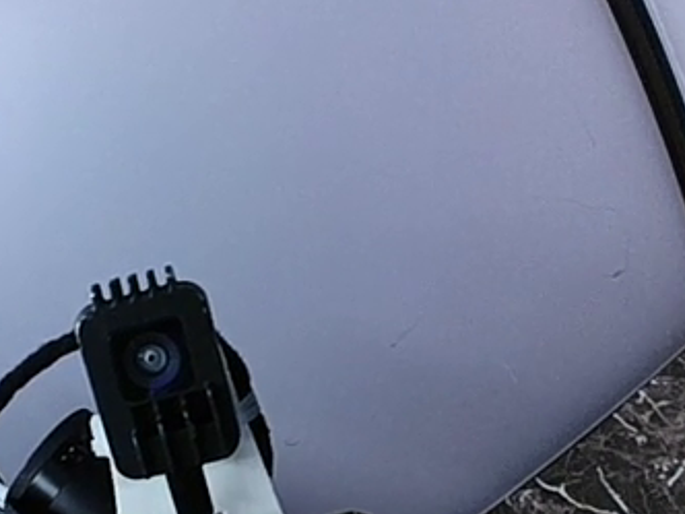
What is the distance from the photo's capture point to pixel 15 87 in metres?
0.543

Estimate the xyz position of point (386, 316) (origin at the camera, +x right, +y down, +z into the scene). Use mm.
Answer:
(44, 58, 696)

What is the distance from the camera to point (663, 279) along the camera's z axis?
820mm

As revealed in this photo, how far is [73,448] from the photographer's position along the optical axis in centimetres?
24.9

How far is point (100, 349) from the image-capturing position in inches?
6.71

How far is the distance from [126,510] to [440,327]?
0.548m

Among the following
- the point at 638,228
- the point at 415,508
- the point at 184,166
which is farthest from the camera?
the point at 638,228

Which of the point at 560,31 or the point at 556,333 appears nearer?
the point at 560,31

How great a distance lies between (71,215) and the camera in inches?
22.75

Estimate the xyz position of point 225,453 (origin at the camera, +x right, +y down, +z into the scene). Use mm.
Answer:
(-30, 52, 181)

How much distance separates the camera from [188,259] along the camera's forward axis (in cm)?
61.9

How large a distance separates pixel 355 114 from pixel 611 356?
0.425 metres

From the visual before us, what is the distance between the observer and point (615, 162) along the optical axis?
0.770m

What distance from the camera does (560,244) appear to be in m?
0.757

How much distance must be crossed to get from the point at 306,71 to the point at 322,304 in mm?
218

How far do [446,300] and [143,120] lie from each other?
0.345m

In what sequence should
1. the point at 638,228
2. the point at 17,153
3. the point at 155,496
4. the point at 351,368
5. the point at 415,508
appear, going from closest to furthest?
1. the point at 155,496
2. the point at 17,153
3. the point at 351,368
4. the point at 415,508
5. the point at 638,228

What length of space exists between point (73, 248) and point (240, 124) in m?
0.184

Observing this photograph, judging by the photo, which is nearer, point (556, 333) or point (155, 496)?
point (155, 496)

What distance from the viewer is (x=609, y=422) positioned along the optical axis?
2.444 ft

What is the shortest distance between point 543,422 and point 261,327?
0.359 meters

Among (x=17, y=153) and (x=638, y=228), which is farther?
(x=638, y=228)

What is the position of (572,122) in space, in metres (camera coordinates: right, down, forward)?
(0.253, -0.147, 0.742)
